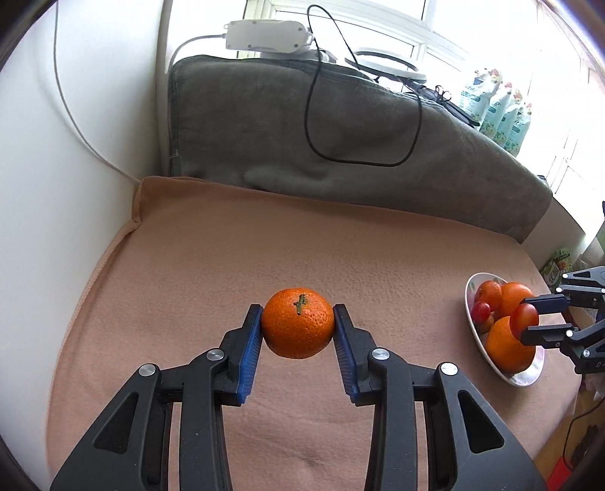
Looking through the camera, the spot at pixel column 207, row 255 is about 9.4 inches away.
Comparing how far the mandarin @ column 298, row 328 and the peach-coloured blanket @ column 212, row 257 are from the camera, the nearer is the mandarin.
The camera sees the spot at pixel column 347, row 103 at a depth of 9.2 inches.
